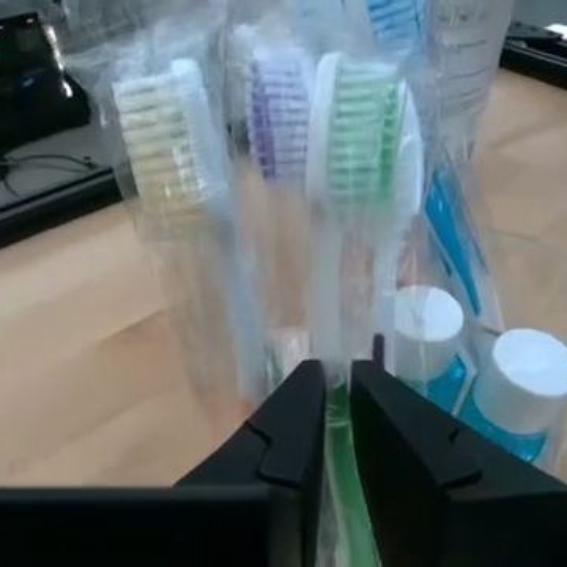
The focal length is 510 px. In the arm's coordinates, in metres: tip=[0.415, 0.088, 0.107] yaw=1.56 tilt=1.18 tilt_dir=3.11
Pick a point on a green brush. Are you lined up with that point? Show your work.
Green brush: pixel (361, 117)
Where the gripper would land if it went straight down: (334, 377)
Offset right in the picture ≈ 0.002 m
Offset up in the picture ≈ 0.027 m
Picture right, in the arm's axes = (cos(yaw), sin(yaw)) = (cos(1.56), sin(1.56)) = (0.011, 1.000)
Picture up, in the arm's axes = (-sin(yaw), cos(yaw)) = (-1.000, 0.011)
Move = offset right × picture right + offset up × picture up = 0.002 × (0.011, 1.000) + 0.027 × (-1.000, 0.011) = (-0.027, 0.002) m
New position = tip + move = (0.415, 0.088) + (-0.027, 0.002) = (0.388, 0.090) m
Length of the move = √((-0.027)² + 0.002²) = 0.027 m
Lined up (within 0.02 m)? 0.027 ≥ 0.02, so no
